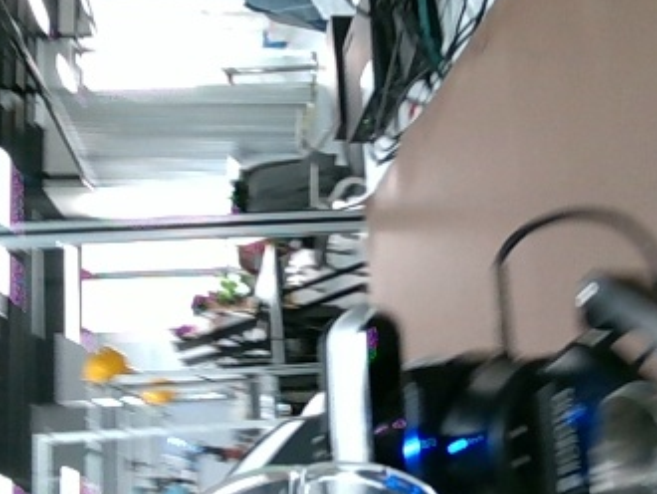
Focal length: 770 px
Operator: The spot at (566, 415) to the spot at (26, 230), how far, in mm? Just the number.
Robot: 1268
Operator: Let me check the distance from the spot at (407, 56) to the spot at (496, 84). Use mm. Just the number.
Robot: 301
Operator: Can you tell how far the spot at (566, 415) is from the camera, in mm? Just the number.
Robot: 301
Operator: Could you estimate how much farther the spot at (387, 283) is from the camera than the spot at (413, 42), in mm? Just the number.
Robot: 304
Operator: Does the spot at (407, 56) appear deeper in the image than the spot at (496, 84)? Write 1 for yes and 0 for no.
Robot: 1
